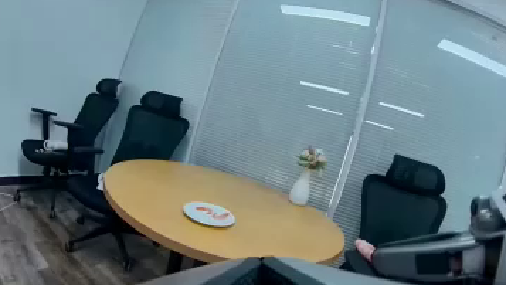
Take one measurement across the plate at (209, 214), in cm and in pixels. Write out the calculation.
Actual size: about 15.4 cm
Edges: (182, 209), (235, 220)
Size in pixels = sqrt((235 - 182)^2 + (220 - 209)^2) = 54 px
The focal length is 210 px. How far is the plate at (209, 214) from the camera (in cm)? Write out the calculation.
Distance from the camera = focal length * actual size / size in pixels = 210 * 15.4 / 54 = 59.9 cm
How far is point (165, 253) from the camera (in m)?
1.375
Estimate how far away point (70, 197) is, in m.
1.566
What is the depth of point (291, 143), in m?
1.314
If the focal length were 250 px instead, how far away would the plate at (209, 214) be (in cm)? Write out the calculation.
Distance from the camera = focal length * actual size / size in pixels = 250 * 15.4 / 54 = 71.3 cm
